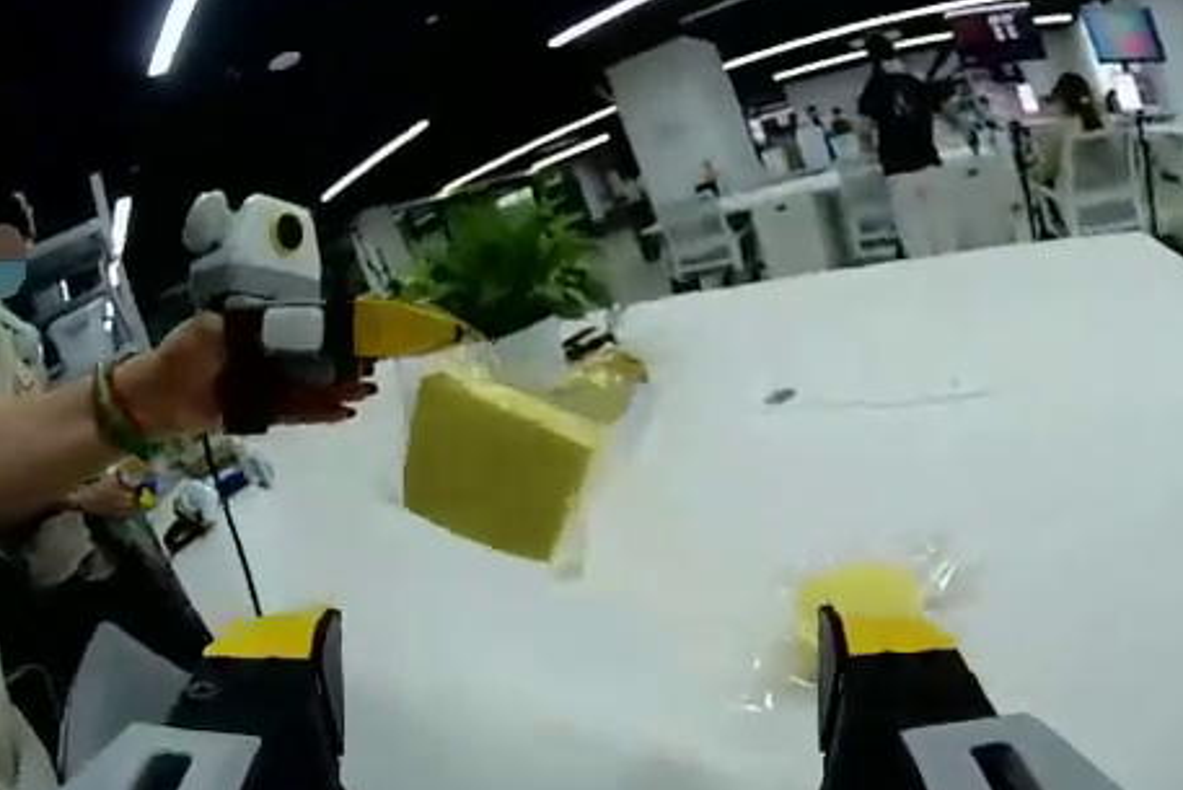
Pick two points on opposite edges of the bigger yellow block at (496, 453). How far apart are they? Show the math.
True size ≈ 7.3 cm
Edges: (463, 535), (522, 391)
Apparent size = √((522 − 463)² + (535 − 391)²) = 156 px
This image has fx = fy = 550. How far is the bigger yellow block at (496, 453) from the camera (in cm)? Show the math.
Distance from the camera = focal length × true size ÷ apparent size = 550 × 7.3 ÷ 156 = 25.7 cm
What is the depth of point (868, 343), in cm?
67.2
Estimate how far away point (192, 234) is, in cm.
25.6
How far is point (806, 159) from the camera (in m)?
4.962
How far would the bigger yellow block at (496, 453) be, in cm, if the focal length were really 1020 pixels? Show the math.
Distance from the camera = focal length × true size ÷ apparent size = 1020 × 7.3 ÷ 156 = 47.7 cm
